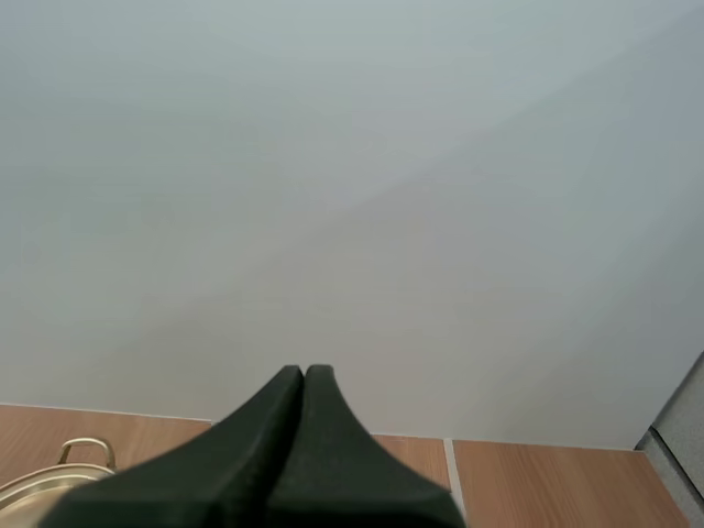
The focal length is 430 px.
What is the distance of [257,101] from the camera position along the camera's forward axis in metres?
0.344

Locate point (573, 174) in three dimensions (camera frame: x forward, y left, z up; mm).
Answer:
(371, -192, 82)

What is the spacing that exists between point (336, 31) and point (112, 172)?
23.1cm

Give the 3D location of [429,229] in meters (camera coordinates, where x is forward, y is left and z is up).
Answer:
(0.404, -0.071, 0.037)

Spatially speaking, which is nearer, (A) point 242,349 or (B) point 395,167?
(B) point 395,167

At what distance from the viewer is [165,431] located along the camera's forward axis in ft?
1.799

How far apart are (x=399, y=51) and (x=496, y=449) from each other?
1.630 feet

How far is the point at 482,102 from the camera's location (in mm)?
342

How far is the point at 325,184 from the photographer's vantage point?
382mm

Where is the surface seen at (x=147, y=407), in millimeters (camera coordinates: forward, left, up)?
(557, 272, -183)

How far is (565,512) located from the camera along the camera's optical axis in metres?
0.498

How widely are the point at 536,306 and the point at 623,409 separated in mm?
220

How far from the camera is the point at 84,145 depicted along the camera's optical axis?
365 millimetres

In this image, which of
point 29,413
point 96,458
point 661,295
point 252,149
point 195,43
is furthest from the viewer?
point 29,413

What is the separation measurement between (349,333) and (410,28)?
0.304 meters

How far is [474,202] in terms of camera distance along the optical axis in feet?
1.274

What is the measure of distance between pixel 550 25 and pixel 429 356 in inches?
13.42

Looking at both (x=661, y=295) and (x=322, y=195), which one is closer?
(x=322, y=195)

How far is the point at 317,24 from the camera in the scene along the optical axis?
31.4cm

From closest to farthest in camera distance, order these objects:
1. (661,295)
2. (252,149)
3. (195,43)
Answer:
(195,43)
(252,149)
(661,295)

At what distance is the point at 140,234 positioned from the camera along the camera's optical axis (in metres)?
0.414

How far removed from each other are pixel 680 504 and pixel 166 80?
0.720 m

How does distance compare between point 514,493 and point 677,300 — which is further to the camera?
point 514,493
